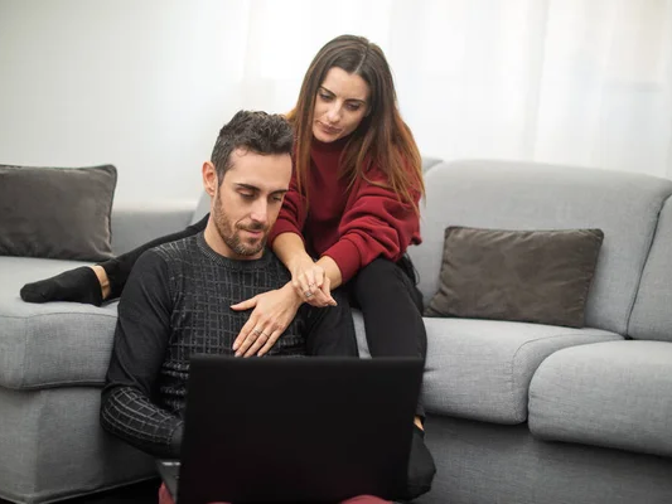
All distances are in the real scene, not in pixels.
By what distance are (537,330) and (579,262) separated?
0.30 metres

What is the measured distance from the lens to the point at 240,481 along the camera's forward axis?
4.49ft

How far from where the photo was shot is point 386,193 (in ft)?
7.71

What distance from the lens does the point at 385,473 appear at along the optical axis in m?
1.43

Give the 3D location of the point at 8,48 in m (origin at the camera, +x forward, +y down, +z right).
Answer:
(4.17, -0.82, -1.32)

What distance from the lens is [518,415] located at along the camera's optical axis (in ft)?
7.16

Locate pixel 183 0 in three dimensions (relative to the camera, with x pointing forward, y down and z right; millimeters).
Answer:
(4307, -1049, -636)

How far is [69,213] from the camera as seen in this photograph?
3040mm

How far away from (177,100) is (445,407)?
2465 millimetres

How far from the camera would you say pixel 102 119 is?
4.28 metres

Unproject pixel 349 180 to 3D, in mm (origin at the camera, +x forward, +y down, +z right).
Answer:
(2437, -169, 33)

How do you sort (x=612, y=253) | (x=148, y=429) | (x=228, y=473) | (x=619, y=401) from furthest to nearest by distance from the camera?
1. (x=612, y=253)
2. (x=619, y=401)
3. (x=148, y=429)
4. (x=228, y=473)

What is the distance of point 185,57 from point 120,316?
2.62 metres

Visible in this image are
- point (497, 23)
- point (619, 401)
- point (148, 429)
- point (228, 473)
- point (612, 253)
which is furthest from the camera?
point (497, 23)

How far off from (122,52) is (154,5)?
0.78ft

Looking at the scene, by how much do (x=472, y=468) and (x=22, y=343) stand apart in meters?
1.00

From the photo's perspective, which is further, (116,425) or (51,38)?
(51,38)

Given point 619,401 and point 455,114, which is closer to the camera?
point 619,401

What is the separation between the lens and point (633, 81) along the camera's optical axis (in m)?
3.41

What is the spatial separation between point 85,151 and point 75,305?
227cm

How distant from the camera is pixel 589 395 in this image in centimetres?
208

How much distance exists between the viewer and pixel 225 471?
1354 millimetres
